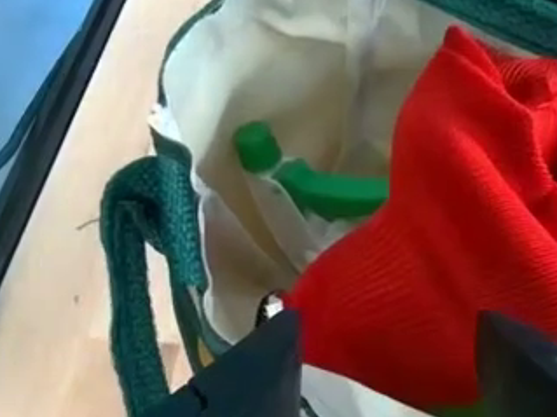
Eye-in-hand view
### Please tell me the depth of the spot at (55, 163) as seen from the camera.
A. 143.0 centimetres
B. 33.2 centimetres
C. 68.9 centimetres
B

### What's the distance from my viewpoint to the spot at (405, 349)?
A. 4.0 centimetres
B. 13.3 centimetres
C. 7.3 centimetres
B

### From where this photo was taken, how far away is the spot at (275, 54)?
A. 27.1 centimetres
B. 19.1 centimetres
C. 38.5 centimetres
B

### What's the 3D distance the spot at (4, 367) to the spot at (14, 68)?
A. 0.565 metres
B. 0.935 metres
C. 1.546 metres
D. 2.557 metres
C

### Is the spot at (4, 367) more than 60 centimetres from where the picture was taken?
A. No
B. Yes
A

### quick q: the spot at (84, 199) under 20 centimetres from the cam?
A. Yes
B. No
B

